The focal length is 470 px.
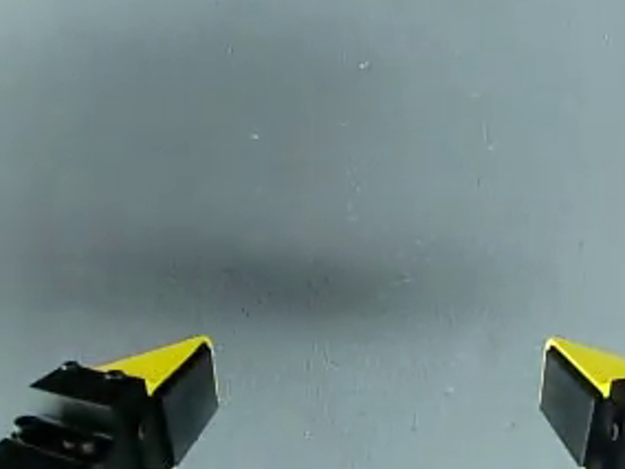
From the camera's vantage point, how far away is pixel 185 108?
15.9 centimetres

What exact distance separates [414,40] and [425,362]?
0.389 feet

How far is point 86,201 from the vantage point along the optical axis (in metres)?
0.164

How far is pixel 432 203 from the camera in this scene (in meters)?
0.159

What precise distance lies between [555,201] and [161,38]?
16.1 cm

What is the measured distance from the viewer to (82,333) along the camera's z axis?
0.558 feet

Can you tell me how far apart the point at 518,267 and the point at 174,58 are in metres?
0.149

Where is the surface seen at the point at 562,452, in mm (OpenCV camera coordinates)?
(106, 101, 170)

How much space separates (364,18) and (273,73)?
3.8 centimetres

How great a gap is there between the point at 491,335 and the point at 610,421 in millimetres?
99

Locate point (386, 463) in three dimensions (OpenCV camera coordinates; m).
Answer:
(0.027, 0.094, 0.172)

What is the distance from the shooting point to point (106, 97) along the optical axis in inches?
6.28

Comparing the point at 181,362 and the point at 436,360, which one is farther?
the point at 436,360

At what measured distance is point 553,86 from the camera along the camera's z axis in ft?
0.501

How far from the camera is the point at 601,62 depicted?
0.494ft

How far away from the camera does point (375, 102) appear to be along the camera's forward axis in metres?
0.156

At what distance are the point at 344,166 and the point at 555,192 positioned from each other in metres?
0.080

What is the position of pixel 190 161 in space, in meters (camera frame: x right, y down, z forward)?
(-0.044, -0.025, 0.161)

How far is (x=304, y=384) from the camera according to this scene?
16.8 centimetres

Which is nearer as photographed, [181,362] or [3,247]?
[181,362]

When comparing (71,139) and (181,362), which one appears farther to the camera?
(71,139)
